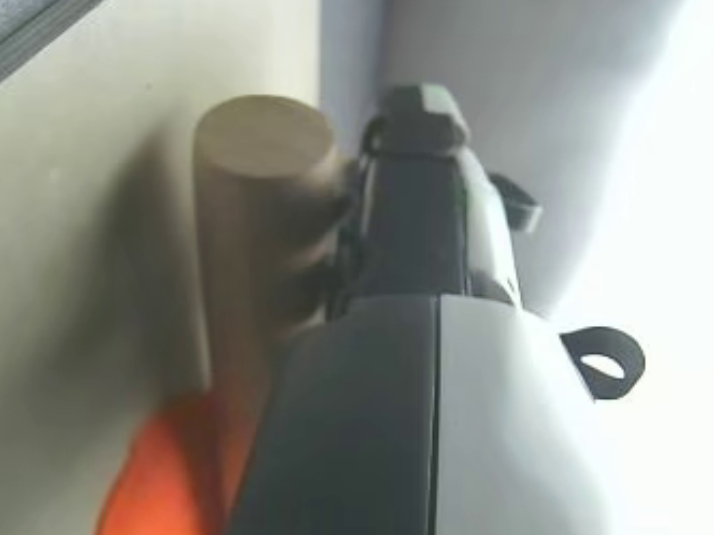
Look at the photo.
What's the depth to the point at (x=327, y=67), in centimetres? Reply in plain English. The camera is 23.4 cm from the point at (x=327, y=67).
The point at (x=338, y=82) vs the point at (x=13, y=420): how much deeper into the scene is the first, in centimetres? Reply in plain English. About 13.8 cm further away.
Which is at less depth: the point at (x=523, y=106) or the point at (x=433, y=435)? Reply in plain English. The point at (x=433, y=435) is the nearer one.
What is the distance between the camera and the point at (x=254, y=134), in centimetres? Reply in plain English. 11.6 cm or so.
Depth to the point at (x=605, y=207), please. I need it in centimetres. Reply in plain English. I'd say 31.8 cm.
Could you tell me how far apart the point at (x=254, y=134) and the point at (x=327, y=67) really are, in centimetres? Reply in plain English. roughly 12.6 cm
